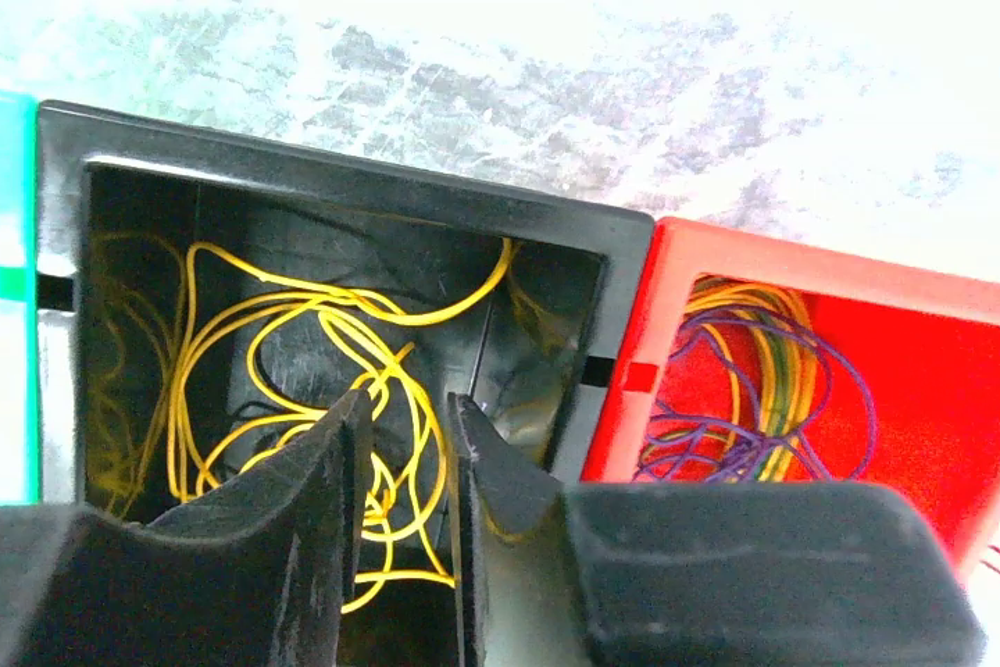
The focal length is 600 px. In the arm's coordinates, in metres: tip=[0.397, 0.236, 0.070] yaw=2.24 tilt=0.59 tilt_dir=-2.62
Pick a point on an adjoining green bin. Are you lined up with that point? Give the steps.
Adjoining green bin: pixel (6, 181)
Where the gripper would land: (400, 340)
Offset right in the image ≈ -0.073 m
Offset up in the image ≈ 0.056 m
Image right, in the arm's axes = (cos(yaw), sin(yaw)) = (cos(2.24), sin(2.24)) = (-0.620, 0.784)
Image up, in the arm's axes = (-sin(yaw), cos(yaw)) = (-0.784, -0.620)
Move = offset right × image right + offset up × image up = -0.073 × (-0.620, 0.784) + 0.056 × (-0.784, -0.620) = (0.001, -0.092) m
Target = tip + move = (0.397, 0.236) + (0.001, -0.092) = (0.398, 0.144) m
Distance to move = √(0.001² + (-0.092)²) = 0.092 m
Lined up (within 0.02 m)? 0.092 ≥ 0.02, so no
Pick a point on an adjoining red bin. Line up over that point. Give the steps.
Adjoining red bin: pixel (804, 264)
Where the gripper would land: (400, 340)
Offset right in the image ≈ 0.085 m
Offset up in the image ≈ 0.036 m
Image right, in the arm's axes = (cos(yaw), sin(yaw)) = (cos(2.24), sin(2.24)) = (-0.620, 0.784)
Image up, in the arm's axes = (-sin(yaw), cos(yaw)) = (-0.784, -0.620)
Move = offset right × image right + offset up × image up = 0.085 × (-0.620, 0.784) + 0.036 × (-0.784, -0.620) = (-0.081, 0.044) m
Target = tip + move = (0.397, 0.236) + (-0.081, 0.044) = (0.316, 0.280) m
Distance to move = √((-0.081)² + 0.044²) = 0.092 m
Lined up before moving (within 0.02 m)? 0.092 ≥ 0.02, so no
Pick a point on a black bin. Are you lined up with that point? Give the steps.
Black bin: pixel (346, 174)
Where the gripper would land: (400, 340)
Offset right in the image ≈ -0.012 m
Offset up in the image ≈ 0.056 m
Image right, in the arm's axes = (cos(yaw), sin(yaw)) = (cos(2.24), sin(2.24)) = (-0.620, 0.784)
Image up, in the arm's axes = (-sin(yaw), cos(yaw)) = (-0.784, -0.620)
Move = offset right × image right + offset up × image up = -0.012 × (-0.620, 0.784) + 0.056 × (-0.784, -0.620) = (-0.036, -0.044) m
Target = tip + move = (0.397, 0.236) + (-0.036, -0.044) = (0.361, 0.192) m
Distance to move = √((-0.036)² + (-0.044)²) = 0.057 m
Lined up (within 0.02 m)? 0.057 ≥ 0.02, so no
